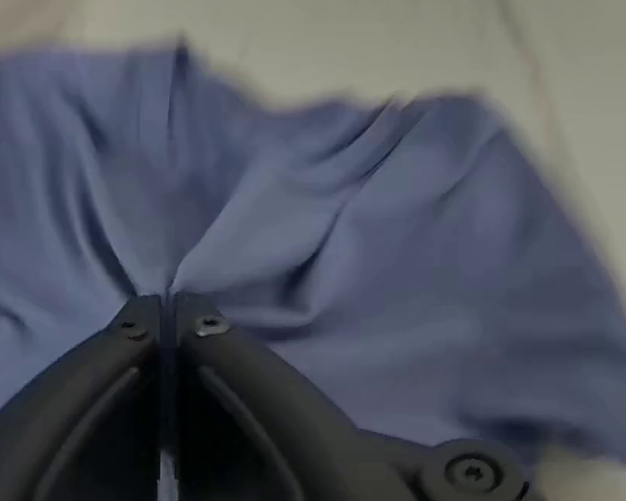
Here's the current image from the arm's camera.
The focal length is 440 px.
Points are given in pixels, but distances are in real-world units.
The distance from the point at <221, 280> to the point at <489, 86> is 0.25 metres.
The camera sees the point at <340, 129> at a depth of 0.26 metres.
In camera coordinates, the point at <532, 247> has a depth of 0.24 metres.
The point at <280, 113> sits 0.26 metres from the camera.
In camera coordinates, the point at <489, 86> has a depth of 0.31 metres.
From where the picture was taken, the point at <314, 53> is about 0.29 metres away.
